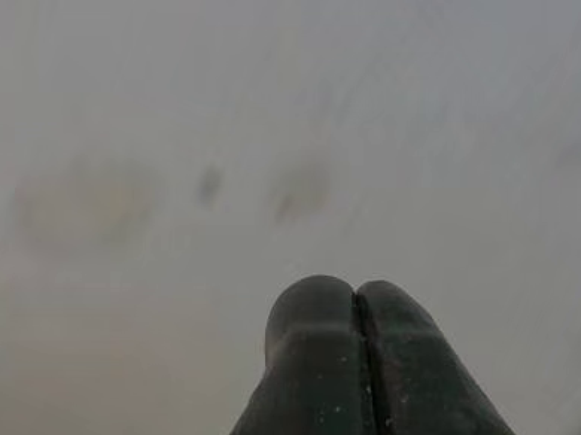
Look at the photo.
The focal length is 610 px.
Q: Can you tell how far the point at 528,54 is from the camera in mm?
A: Around 198 mm
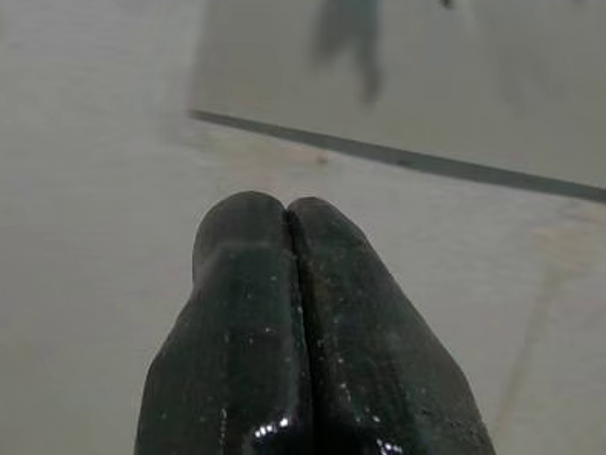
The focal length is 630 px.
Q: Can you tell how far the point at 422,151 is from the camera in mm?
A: Around 397 mm
